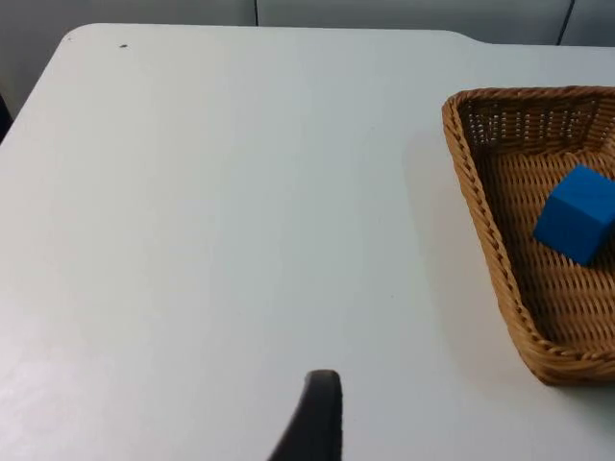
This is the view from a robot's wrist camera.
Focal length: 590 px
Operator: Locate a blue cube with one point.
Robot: 579,214
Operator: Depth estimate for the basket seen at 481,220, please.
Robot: 455mm
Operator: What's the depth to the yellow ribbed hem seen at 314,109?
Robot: I can't find the yellow ribbed hem in this picture.
